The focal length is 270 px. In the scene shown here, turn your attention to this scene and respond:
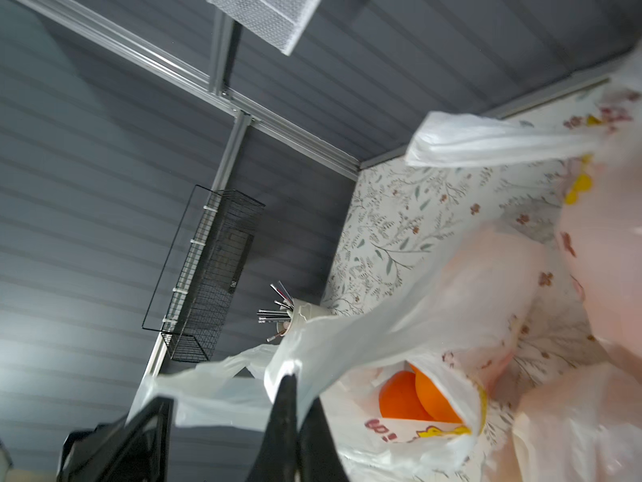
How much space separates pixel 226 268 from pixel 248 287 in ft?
0.47

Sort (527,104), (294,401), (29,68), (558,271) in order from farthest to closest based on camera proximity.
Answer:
(29,68)
(527,104)
(558,271)
(294,401)

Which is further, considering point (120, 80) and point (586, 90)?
point (120, 80)

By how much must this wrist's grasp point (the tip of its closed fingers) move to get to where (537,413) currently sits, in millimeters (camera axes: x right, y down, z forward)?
(167, 70, 120)

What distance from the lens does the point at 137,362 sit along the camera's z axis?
64.8cm

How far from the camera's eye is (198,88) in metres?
0.68

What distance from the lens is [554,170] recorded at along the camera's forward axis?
0.37 metres

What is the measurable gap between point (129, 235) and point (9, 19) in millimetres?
499

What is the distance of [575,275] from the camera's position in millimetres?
239

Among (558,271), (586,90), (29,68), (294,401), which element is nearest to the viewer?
(294,401)

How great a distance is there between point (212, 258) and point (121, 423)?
0.53 metres

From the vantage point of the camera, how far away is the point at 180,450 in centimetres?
71.1

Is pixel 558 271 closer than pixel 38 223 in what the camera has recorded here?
Yes

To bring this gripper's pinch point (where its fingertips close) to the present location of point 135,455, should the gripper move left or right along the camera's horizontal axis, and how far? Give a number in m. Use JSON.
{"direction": "left", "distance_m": 0.138}

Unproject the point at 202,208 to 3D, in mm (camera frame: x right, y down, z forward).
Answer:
(-326, -82, 710)

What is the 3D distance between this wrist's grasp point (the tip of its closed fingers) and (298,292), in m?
0.74

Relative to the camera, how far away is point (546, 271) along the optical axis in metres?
0.34

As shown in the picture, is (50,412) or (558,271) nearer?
(558,271)

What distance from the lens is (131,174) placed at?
63.8 centimetres

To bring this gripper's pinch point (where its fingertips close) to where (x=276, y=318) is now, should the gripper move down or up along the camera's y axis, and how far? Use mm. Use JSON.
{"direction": "down", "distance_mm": 140}

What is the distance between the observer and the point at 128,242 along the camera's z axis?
638 millimetres

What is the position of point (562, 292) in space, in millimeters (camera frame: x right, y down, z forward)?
(265, 53, 321)

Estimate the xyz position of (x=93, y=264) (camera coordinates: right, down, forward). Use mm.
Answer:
(-547, 54, 607)

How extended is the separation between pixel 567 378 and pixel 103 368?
841 millimetres

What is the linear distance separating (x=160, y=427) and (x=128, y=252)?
1.900 ft

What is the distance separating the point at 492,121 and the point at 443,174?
300mm

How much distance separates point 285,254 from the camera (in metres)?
0.81
